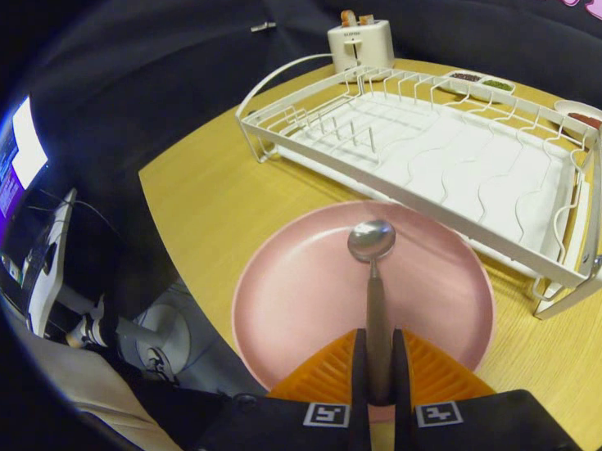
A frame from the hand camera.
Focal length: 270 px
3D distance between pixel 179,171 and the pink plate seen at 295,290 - 38 centimetres
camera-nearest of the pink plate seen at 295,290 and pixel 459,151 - the pink plate seen at 295,290
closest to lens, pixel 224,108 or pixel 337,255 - pixel 337,255
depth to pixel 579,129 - 16 centimetres
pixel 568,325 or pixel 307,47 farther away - pixel 307,47
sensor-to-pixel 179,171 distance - 47 centimetres
